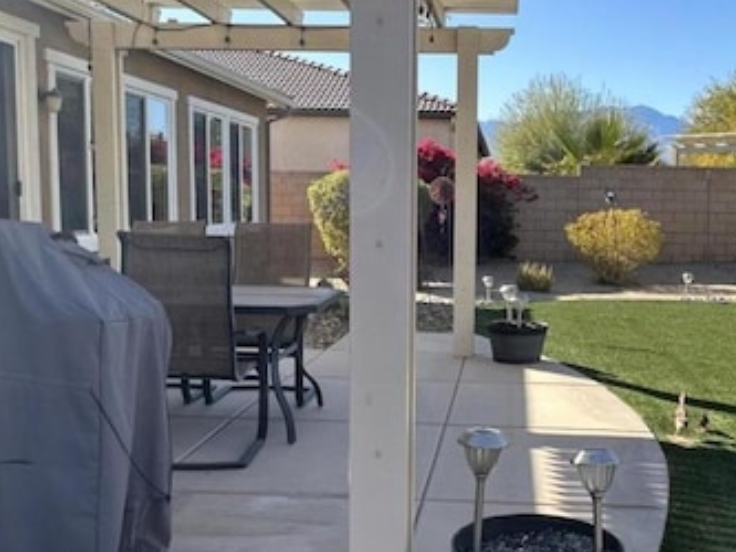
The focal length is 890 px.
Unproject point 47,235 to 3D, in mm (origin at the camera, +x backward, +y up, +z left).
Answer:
(-3105, 130, 1033)

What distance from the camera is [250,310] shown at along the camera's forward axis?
5.00 metres

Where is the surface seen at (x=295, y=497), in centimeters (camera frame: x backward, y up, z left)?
(-407, -100, 32)

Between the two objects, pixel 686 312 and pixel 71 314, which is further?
pixel 686 312

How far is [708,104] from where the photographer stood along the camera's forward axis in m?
32.5

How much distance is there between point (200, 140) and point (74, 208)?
12.4ft

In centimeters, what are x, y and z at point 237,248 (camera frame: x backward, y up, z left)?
(-673, 20, 93)

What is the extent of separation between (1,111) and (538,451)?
549 cm

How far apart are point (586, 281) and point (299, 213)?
19.1 ft

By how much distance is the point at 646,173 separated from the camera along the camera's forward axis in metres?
15.4

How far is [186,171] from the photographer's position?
38.5 feet

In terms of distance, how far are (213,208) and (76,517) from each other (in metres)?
10.4

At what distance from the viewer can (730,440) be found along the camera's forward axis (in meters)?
4.82

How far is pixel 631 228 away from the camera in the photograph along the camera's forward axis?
12972mm

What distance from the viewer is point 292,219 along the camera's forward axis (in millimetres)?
16842

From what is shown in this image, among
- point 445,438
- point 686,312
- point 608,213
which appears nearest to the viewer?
point 445,438

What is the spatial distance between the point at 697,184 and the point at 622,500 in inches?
498

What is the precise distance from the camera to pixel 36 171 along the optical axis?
26.2ft

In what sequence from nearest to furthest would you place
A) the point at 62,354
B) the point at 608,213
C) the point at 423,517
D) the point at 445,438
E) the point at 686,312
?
the point at 62,354
the point at 423,517
the point at 445,438
the point at 686,312
the point at 608,213

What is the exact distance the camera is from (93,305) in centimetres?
291

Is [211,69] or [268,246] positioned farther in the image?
[211,69]

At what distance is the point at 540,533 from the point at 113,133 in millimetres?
4966

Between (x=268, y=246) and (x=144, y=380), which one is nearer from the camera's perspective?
(x=144, y=380)
